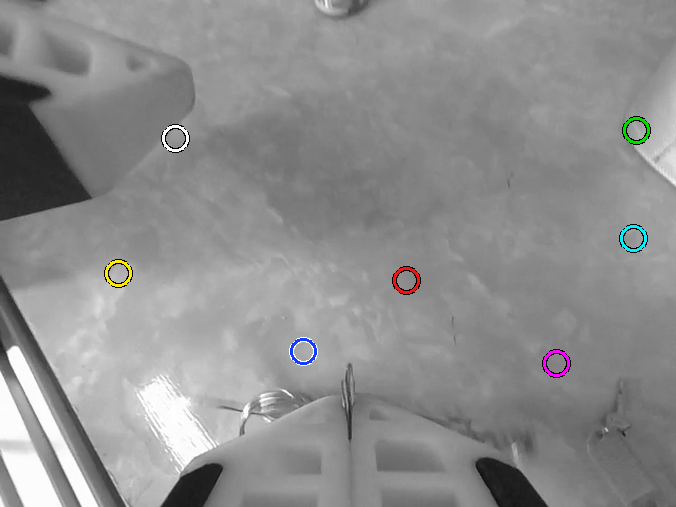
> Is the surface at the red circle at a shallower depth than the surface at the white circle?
yes
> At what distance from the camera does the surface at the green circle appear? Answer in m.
0.29 m
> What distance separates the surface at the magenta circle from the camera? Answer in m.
0.25 m
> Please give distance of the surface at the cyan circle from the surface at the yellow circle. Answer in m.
0.37 m
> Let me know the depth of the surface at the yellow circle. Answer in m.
0.31 m
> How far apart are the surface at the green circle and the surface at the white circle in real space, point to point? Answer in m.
0.36 m
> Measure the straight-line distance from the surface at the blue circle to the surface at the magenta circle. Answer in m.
0.16 m
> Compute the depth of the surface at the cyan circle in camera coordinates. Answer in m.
0.27 m
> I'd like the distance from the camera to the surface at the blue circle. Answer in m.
0.27 m
